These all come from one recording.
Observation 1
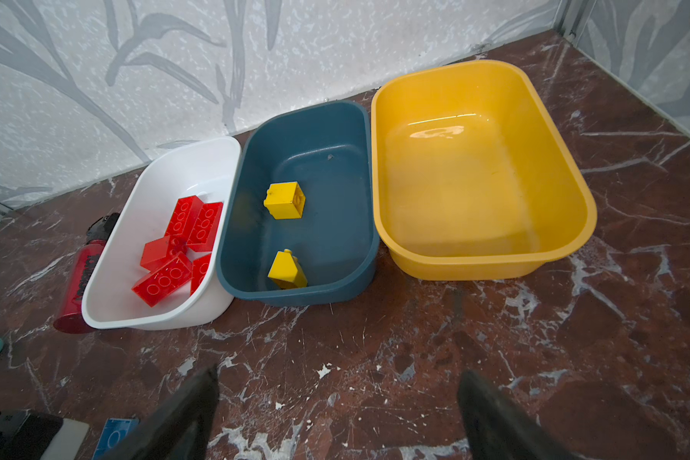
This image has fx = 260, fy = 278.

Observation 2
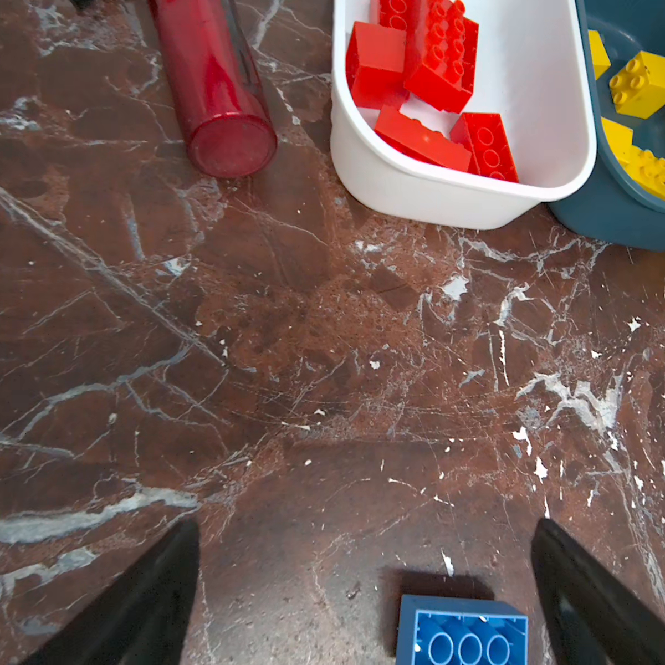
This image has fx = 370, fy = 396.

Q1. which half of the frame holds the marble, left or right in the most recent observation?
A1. left

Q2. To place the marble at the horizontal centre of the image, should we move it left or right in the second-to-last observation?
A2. left

